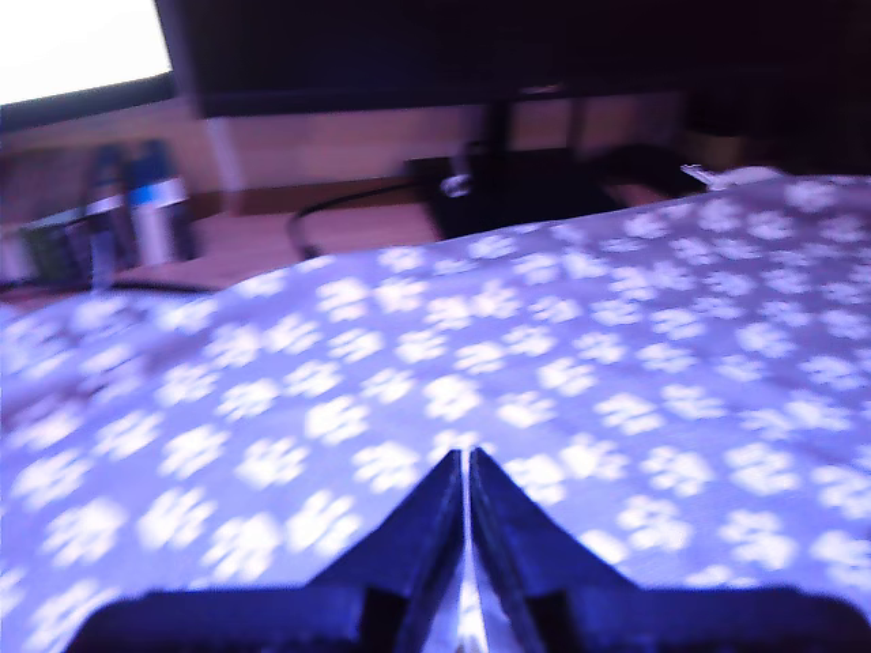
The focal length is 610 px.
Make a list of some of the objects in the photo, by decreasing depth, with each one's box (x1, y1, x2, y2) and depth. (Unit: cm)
black cable: [286, 181, 421, 260], 54.8 cm
black cable: [0, 278, 218, 294], 47.3 cm
black computer monitor: [158, 0, 845, 117], 43.5 cm
bright white screen: [0, 0, 170, 105], 42.0 cm

